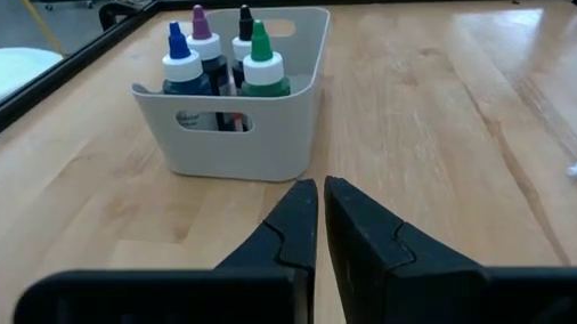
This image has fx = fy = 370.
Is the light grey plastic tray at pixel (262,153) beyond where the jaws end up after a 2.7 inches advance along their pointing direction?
yes
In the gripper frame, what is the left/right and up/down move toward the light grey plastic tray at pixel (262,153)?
left by 1.0 inches, down by 2.3 inches
